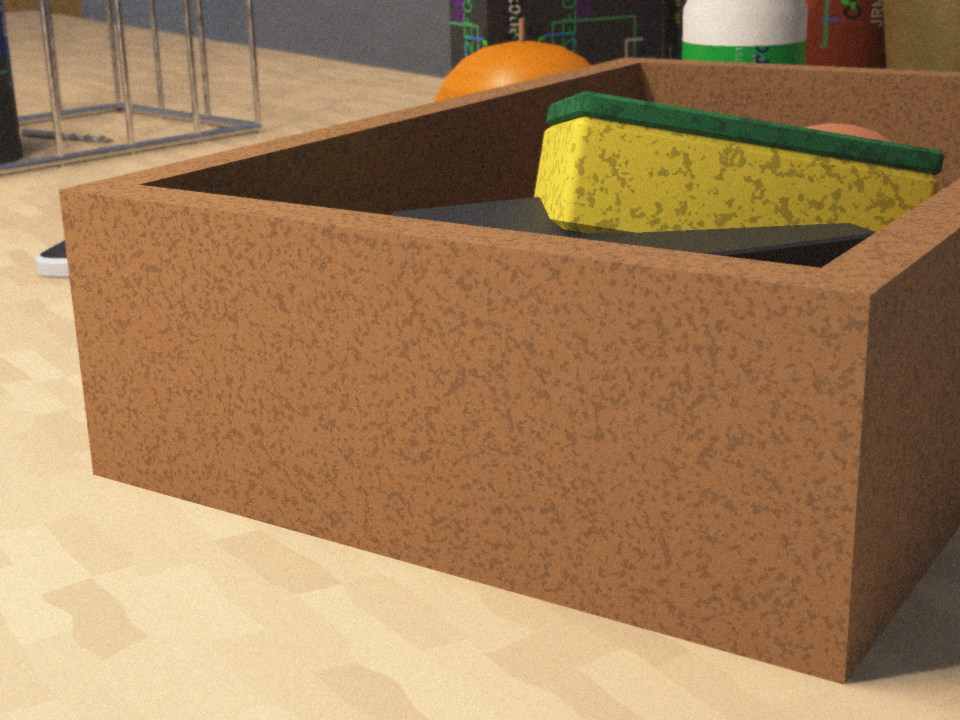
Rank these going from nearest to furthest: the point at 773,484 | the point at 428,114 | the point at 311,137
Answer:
the point at 773,484 → the point at 311,137 → the point at 428,114

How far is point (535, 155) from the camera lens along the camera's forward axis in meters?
0.502

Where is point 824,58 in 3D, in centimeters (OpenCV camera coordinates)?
(16.3, -14.3, 66.5)

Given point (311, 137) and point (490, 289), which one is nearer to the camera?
point (490, 289)

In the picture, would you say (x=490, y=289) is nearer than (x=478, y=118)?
Yes

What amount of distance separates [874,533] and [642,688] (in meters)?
0.052

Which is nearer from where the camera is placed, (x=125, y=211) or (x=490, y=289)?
(x=490, y=289)

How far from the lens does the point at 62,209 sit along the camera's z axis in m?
0.342

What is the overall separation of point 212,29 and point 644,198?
3.999m

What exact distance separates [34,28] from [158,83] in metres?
0.819

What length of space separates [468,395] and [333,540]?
0.188 feet

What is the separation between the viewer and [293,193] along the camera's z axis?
0.394 m

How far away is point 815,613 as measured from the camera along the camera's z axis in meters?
0.259

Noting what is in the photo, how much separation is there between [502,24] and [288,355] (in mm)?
391

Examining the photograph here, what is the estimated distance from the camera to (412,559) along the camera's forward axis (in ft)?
1.019

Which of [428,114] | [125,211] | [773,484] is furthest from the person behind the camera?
[428,114]

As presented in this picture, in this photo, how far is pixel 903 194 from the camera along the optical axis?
352mm

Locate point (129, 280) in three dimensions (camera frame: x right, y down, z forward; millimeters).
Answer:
(-84, -19, 336)

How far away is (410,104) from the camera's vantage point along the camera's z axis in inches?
39.02

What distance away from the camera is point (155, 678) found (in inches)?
10.55

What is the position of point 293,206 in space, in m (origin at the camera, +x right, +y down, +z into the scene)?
(-0.042, -0.035, 0.315)

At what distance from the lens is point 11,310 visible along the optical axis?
51.3 cm

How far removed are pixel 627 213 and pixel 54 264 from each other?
28.9 centimetres
